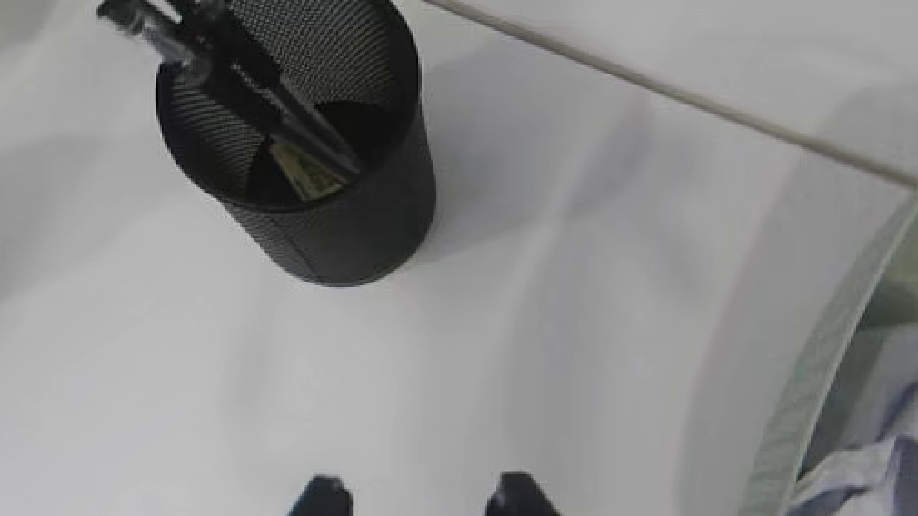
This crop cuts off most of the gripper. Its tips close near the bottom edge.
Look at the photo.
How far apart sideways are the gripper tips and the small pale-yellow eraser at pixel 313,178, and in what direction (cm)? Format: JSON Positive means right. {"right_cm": -3.6}
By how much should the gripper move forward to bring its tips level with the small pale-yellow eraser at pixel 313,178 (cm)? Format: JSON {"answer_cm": 25.4}
